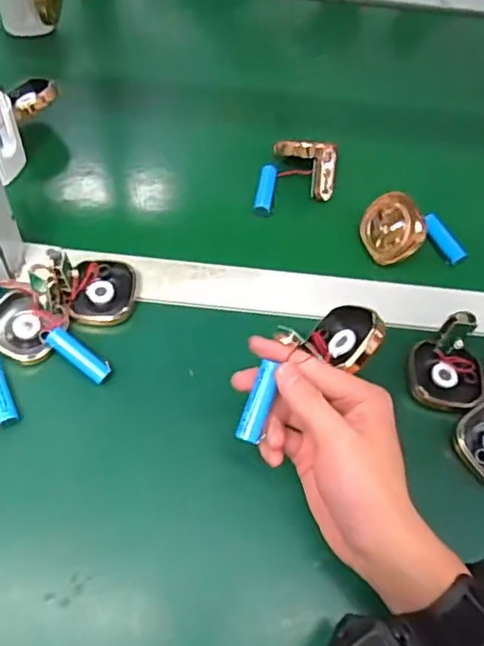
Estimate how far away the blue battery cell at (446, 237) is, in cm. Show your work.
Edge pixels: (424, 216), (461, 261)
Actual size ≈ 5.0 cm
Size in pixels = √((461 - 424)² + (261 - 216)²) = 58 px
Focal length ≈ 580 px
Depth = focal length · actual size / size in pixels = 580 · 5.0 / 58 = 50.0 cm
